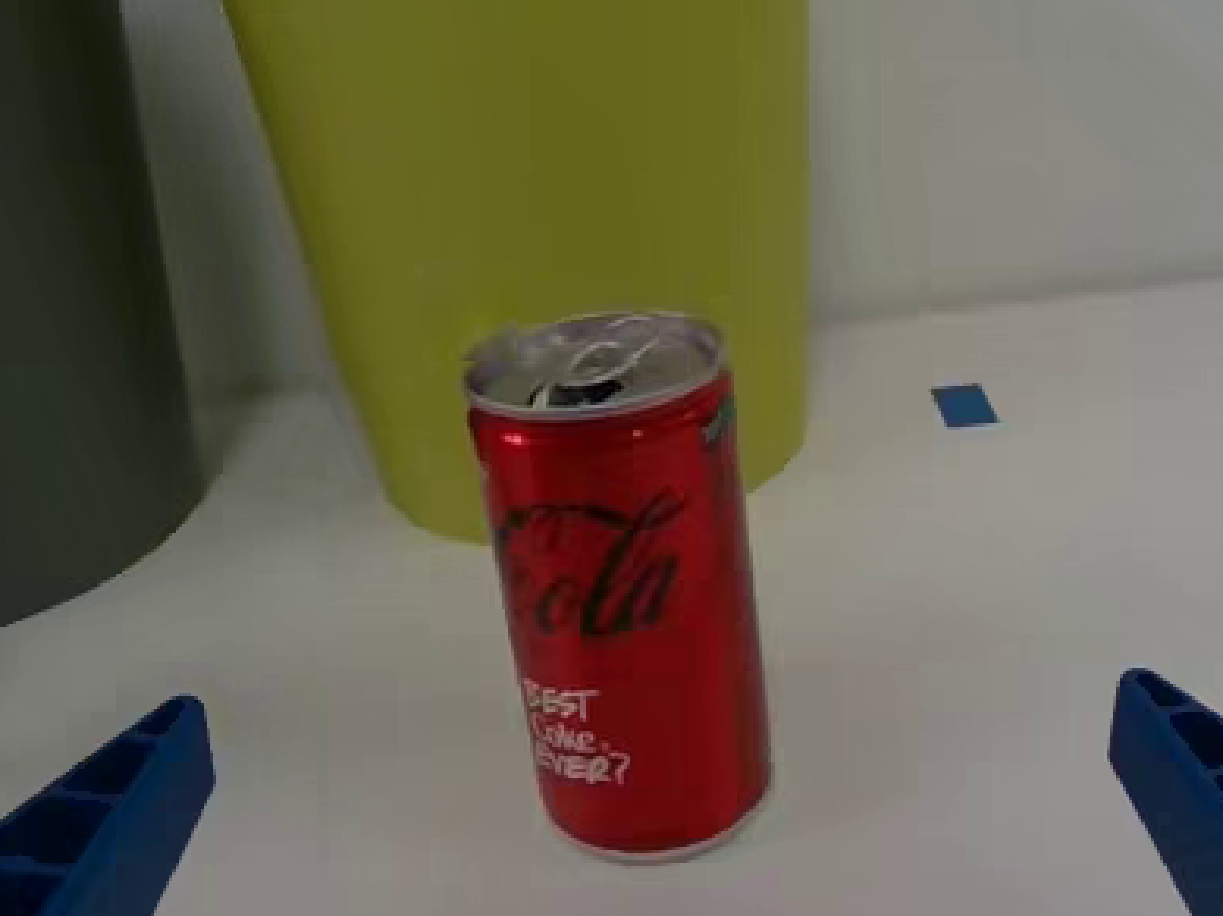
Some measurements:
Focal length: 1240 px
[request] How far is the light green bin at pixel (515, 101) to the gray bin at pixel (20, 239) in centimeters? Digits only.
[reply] 15.6
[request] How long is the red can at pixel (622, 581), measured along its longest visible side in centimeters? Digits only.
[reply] 10.9
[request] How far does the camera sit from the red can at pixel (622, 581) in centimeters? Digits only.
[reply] 22.6
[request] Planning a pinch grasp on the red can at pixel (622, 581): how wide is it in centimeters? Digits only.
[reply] 4.9
